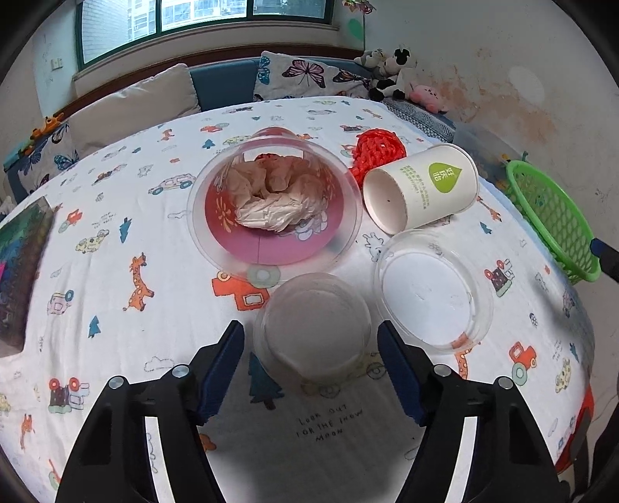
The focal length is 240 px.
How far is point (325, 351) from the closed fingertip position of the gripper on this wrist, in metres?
0.018

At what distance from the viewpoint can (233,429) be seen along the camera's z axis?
97 mm

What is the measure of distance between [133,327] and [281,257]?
0.114 m

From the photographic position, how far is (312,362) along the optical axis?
0.405 feet

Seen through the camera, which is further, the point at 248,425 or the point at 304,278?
the point at 304,278

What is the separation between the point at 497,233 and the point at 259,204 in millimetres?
255

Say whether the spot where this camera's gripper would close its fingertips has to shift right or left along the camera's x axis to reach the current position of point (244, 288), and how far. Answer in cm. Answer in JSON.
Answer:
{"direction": "left", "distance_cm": 4.1}

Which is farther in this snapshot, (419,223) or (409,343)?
(419,223)

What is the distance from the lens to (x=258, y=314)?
13.8cm

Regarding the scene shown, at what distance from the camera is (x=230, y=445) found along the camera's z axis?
3.59 inches

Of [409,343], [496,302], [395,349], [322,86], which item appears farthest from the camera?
[322,86]

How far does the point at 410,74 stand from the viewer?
880mm

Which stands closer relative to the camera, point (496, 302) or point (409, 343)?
point (409, 343)

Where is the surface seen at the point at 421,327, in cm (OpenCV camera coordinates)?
(7.3, 4.2, 13.9)

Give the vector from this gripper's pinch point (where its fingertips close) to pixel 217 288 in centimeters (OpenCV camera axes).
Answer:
(-5.9, -1.9, 1.5)

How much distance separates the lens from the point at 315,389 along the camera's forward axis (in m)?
0.115

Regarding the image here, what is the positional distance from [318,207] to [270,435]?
5.49 inches

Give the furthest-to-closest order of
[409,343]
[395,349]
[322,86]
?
[322,86]
[409,343]
[395,349]

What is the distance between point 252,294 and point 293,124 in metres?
0.284

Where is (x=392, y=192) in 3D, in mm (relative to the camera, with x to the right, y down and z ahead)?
(60, -50, 157)

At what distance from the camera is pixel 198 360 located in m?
0.078

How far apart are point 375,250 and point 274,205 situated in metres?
0.082

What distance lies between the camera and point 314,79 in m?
0.872

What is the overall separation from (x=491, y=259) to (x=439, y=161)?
0.367 feet

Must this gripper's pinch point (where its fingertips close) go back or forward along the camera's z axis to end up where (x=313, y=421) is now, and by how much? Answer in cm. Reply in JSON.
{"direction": "back", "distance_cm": 2.7}

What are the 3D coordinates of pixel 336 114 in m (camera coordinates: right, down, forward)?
(0.050, -0.264, 0.361)

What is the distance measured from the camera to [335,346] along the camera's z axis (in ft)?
0.426
